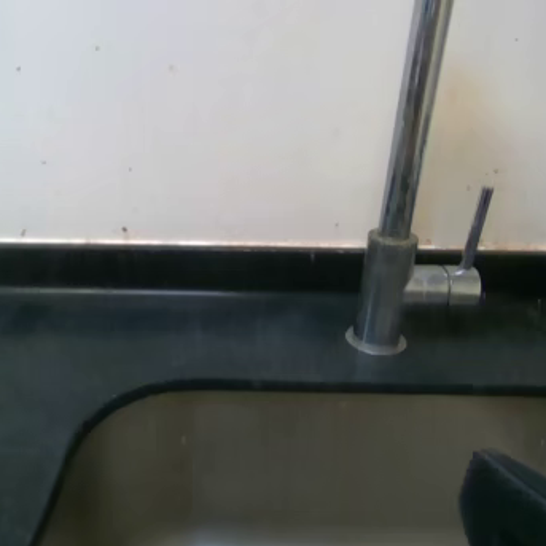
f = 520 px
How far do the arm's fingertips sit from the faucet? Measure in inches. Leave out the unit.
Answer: 13.5
